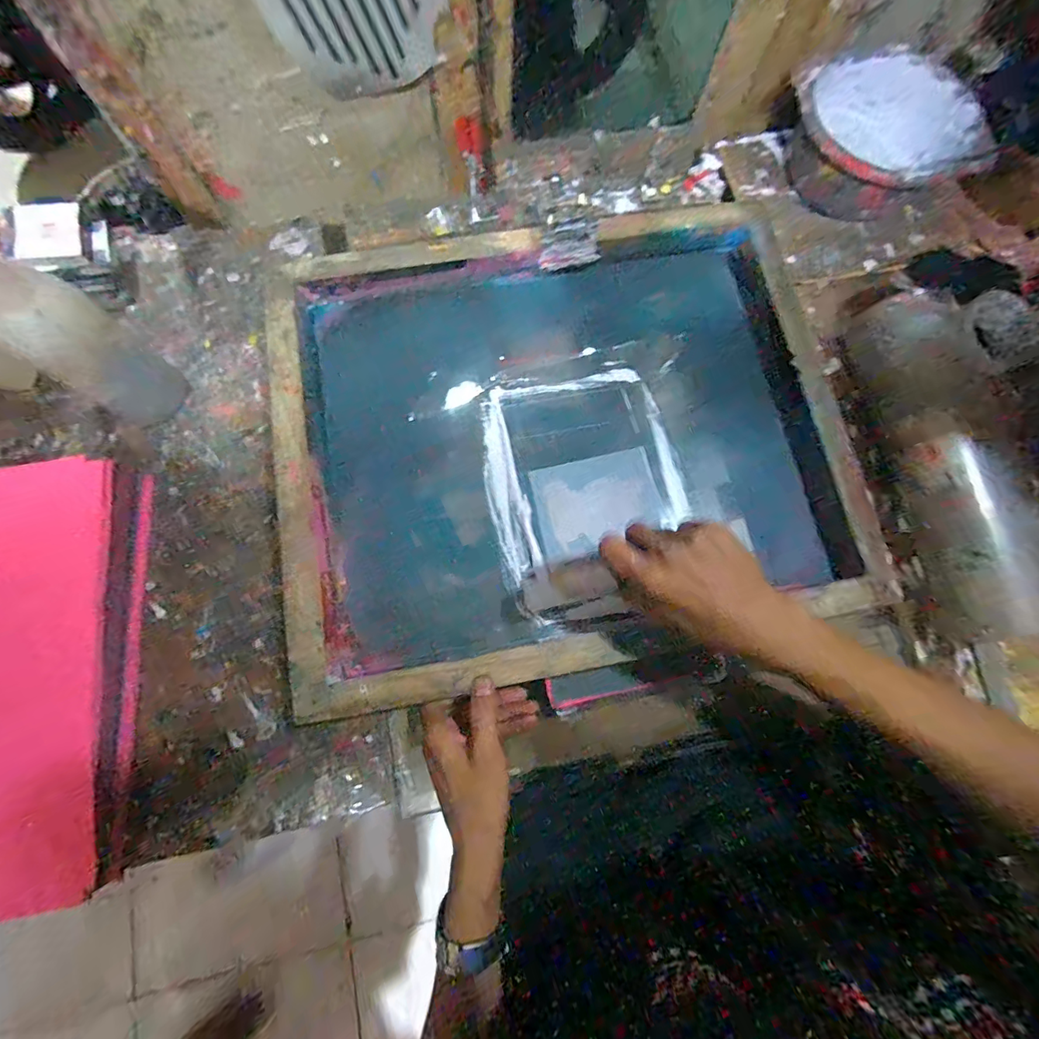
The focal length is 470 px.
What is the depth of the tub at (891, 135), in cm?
56.4
